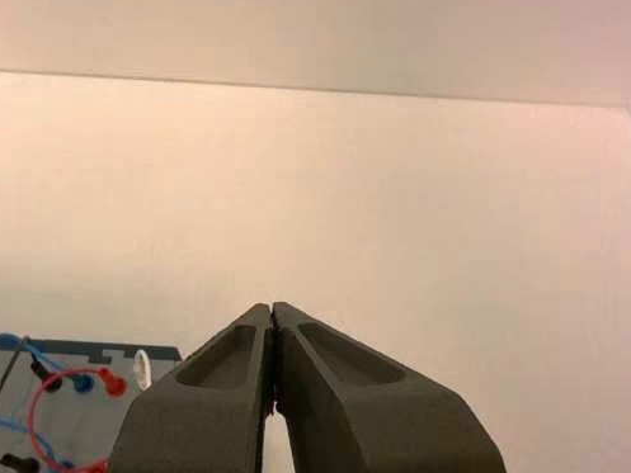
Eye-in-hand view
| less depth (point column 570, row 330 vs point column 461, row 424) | point column 461, row 424 |
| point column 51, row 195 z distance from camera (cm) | 52.3 |
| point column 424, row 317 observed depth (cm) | 47.9 |
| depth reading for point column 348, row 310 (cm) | 47.8 |
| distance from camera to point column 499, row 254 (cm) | 51.5 |
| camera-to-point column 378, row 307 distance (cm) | 48.1 |
